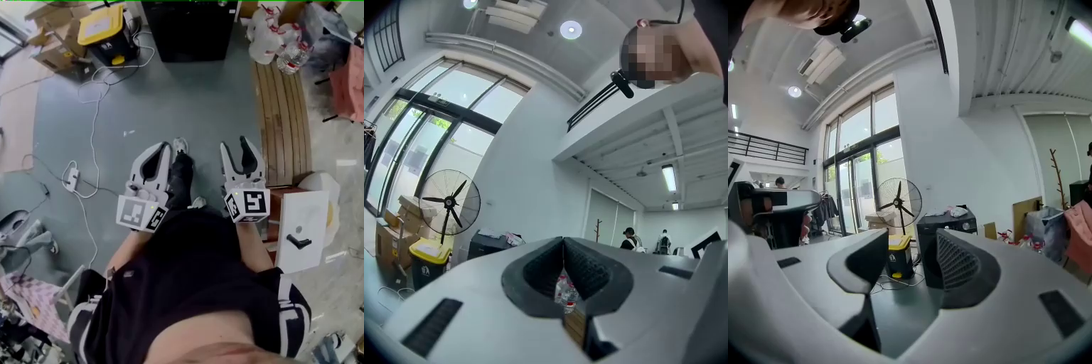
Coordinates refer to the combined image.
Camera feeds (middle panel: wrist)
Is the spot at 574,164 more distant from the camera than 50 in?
Yes

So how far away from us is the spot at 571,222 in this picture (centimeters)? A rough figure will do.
231 cm

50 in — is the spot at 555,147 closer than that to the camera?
No

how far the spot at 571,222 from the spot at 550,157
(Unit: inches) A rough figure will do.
61 in

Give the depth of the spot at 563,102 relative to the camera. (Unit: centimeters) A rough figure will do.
282 cm

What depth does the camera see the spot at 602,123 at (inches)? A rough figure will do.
44 in

